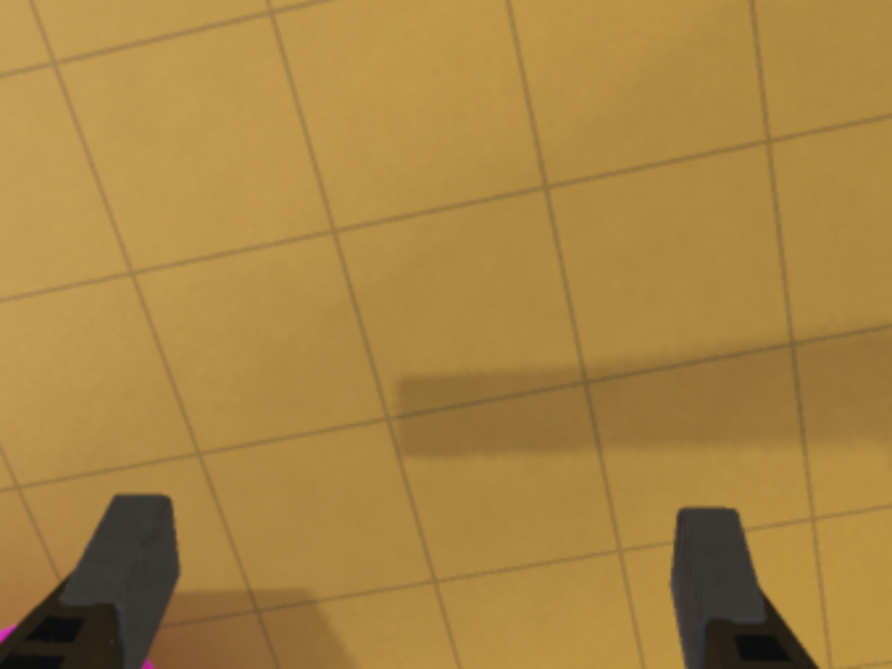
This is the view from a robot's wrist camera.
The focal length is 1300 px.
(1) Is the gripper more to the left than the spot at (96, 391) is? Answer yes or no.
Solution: no
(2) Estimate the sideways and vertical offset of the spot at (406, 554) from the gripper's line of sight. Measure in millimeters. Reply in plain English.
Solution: The offset is 5 mm left and 22 mm down.
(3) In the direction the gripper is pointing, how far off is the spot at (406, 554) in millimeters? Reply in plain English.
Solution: Approximately 30 mm.
